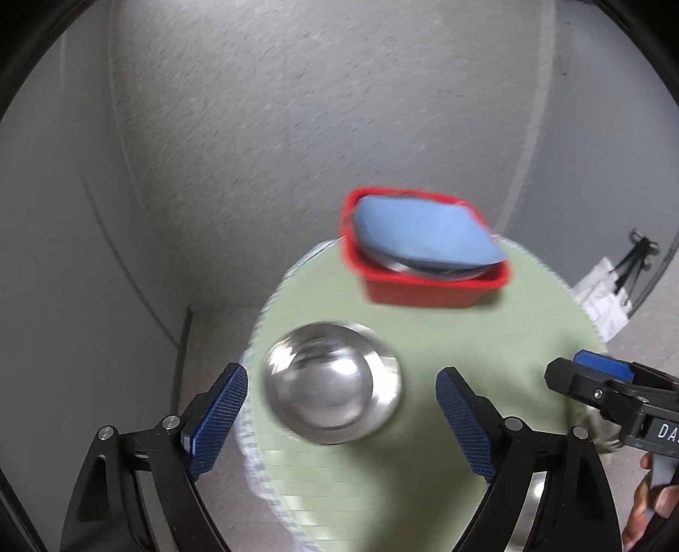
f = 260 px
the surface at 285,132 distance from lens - 65.8 centimetres.
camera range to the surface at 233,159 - 68.0 centimetres.
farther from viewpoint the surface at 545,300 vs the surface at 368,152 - The surface at 368,152.
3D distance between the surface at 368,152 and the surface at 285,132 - 26.9 centimetres.
